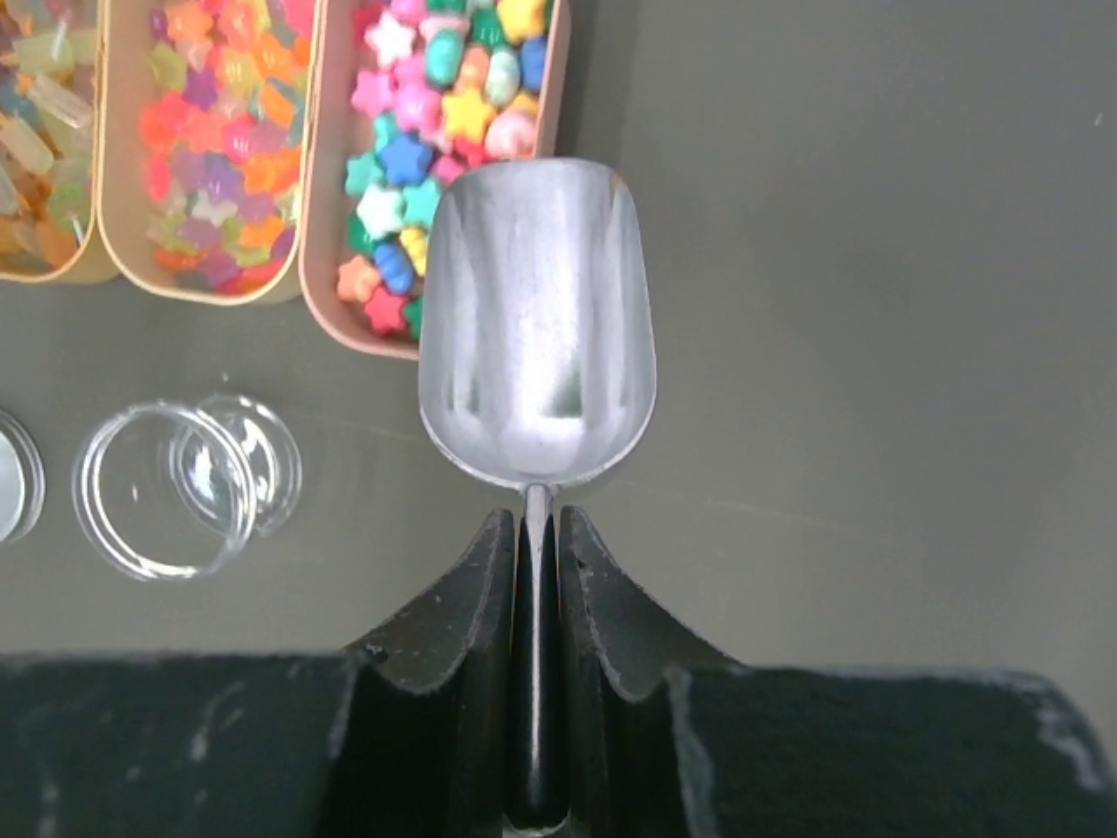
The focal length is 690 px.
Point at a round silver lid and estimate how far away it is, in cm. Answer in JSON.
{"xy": [21, 463], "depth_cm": 37.7}
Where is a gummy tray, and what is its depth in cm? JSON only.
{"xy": [339, 130], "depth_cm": 31.5}
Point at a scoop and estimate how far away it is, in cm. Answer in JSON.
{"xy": [536, 348], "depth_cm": 14.7}
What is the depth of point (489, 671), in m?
0.077
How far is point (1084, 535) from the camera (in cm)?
31.1
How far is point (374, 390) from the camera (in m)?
0.351
